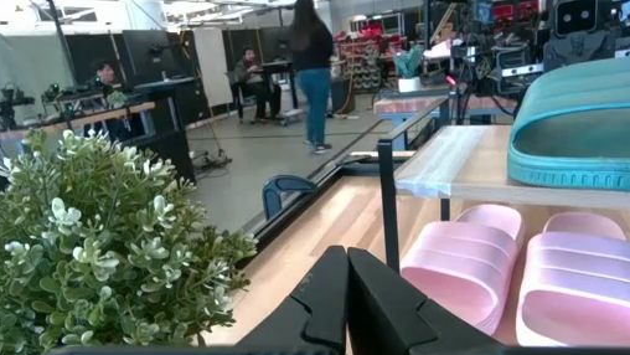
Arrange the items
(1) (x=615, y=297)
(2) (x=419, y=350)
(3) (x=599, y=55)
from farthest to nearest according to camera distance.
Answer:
1. (3) (x=599, y=55)
2. (1) (x=615, y=297)
3. (2) (x=419, y=350)

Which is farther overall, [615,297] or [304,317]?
[615,297]

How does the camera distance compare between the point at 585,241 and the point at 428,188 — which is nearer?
the point at 428,188

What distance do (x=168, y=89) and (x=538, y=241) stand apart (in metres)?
4.457

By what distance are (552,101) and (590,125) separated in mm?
31

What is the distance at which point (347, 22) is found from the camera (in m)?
4.370

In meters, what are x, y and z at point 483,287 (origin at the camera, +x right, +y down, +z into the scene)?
(0.146, 0.095, 0.342)

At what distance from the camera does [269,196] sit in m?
0.727

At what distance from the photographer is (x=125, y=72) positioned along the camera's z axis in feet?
14.227

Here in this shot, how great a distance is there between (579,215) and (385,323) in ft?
1.584

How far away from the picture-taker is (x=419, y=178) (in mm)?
295

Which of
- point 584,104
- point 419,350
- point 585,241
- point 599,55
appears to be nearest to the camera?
point 419,350

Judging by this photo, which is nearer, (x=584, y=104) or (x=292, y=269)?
(x=584, y=104)

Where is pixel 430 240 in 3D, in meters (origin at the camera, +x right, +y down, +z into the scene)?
(0.117, 0.064, 0.404)

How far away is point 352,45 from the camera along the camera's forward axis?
4.422 m

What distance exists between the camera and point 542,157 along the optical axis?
0.258m

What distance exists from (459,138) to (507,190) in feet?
0.466

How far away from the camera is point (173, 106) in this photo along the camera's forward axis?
4319mm

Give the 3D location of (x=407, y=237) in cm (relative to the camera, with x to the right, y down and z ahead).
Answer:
(11.9, 7.8, 51.4)

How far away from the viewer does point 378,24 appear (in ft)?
14.155

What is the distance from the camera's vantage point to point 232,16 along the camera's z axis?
4479mm

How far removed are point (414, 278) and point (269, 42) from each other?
460.6 centimetres

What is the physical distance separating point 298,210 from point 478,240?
0.344 metres
